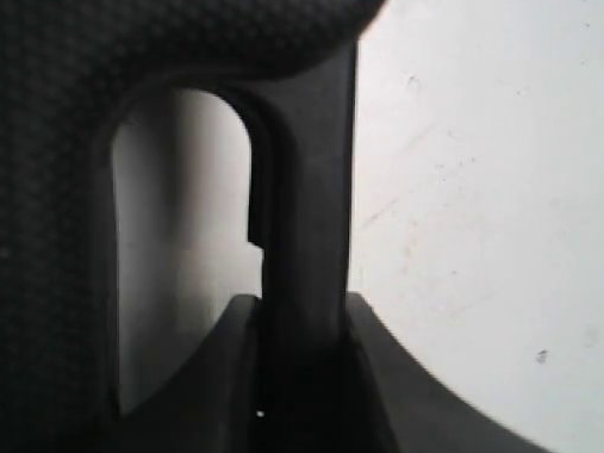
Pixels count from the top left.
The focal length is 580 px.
Input: which of the spot at (360, 197) and the spot at (32, 147) does the camera see from farther away
A. the spot at (32, 147)
B. the spot at (360, 197)
Output: B.
Input: Length of the straight line joining the spot at (516, 337) and the spot at (475, 265)?
A. 7.4 cm
B. 1.9 cm
C. 3.0 cm
D. 4.7 cm
Output: C.
Input: which is deeper the spot at (516, 337) or the spot at (480, 64)
A. the spot at (516, 337)
B. the spot at (480, 64)
Output: A.
Input: Which is farther out, the spot at (380, 204) or the spot at (318, 138)?
A. the spot at (318, 138)
B. the spot at (380, 204)
Output: B.
Input: Does the gap between the lens and the spot at (475, 265) exceed 9.2 cm?
A. Yes
B. No
Output: A.
Input: The spot at (380, 204) is how far from the spot at (32, 147)?
A. 4.9 cm
B. 21.5 cm
C. 10.3 cm
Output: C.
Input: I'm wondering how far the spot at (318, 138) is from the spot at (360, 197).
A. 4.2 cm
B. 6.5 cm
Output: B.
